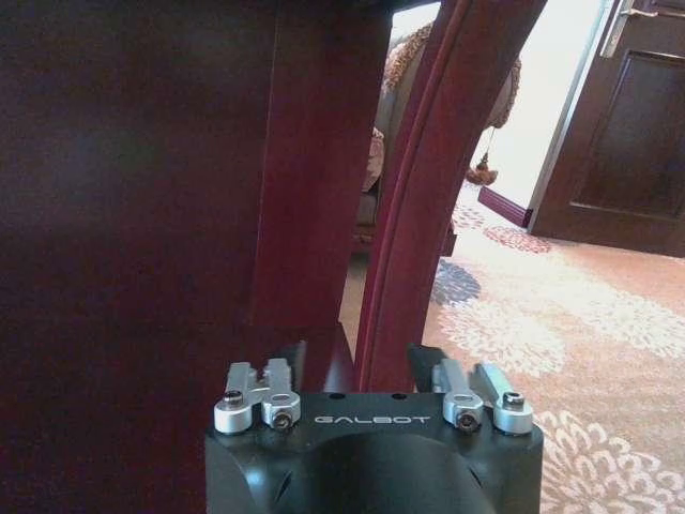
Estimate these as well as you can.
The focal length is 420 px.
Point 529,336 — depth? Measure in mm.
Depth: 1103 mm.
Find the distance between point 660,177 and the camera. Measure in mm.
About 1802 mm.
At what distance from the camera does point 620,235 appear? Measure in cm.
Maybe 191.4 cm.
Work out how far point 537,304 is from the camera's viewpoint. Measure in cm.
Its depth is about 128.6 cm.
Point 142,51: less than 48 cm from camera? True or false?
False.
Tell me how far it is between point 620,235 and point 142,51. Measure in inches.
About 81.1 in.
